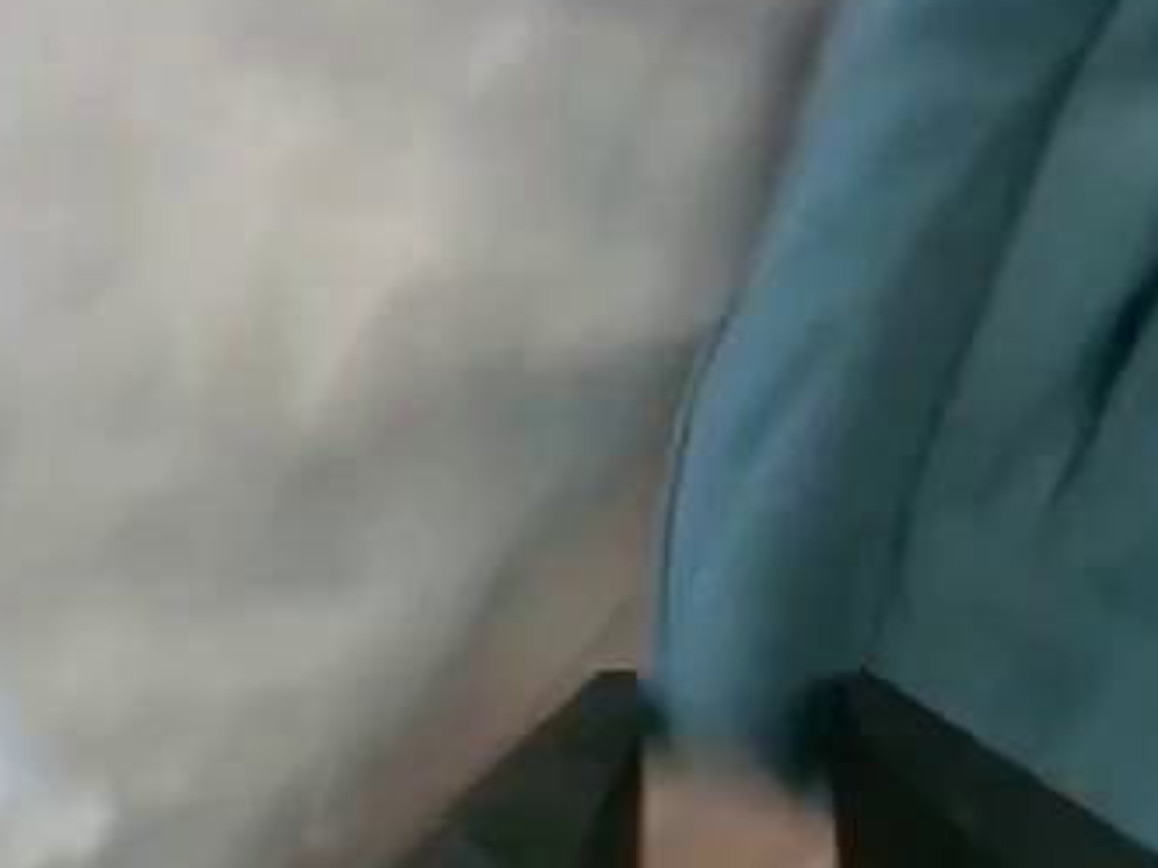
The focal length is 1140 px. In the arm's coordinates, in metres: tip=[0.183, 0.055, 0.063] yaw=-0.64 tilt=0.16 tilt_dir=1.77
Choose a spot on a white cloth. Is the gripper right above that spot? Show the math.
White cloth: at (43, 421)
Spot straight below the gripper: (750, 719)
Gap right in the image ≈ -0.076 m
Gap up in the image ≈ 0.028 m
Image right, in the arm's axes = (cos(yaw), sin(yaw)) = (cos(-0.64), sin(-0.64)) = (0.802, -0.597)
Image up, in the arm's axes = (-sin(yaw), cos(yaw)) = (0.597, 0.802)
Move = gap right × image right + gap up × image up = -0.076 × (0.802, -0.597) + 0.028 × (0.597, 0.802) = (-0.044, 0.068) m
Target = tip + move = (0.183, 0.055) + (-0.044, 0.068) = (0.139, 0.123) m
Length of the move = √((-0.044)² + 0.068²) = 0.081 m
Lined up (within 0.02 m)? 0.081 ≥ 0.02, so no
